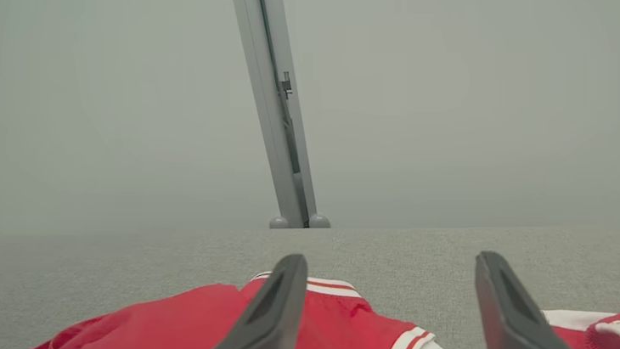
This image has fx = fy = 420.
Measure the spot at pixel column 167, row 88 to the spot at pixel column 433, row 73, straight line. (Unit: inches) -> 17.8 inches.
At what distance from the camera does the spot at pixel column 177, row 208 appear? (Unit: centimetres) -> 89.7 centimetres.
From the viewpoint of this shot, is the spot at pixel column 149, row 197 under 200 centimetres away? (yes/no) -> Yes.
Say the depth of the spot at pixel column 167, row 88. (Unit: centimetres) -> 79.6 centimetres.
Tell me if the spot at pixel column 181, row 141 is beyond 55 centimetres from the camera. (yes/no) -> Yes.
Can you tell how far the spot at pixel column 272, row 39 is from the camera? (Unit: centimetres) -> 72.5 centimetres.
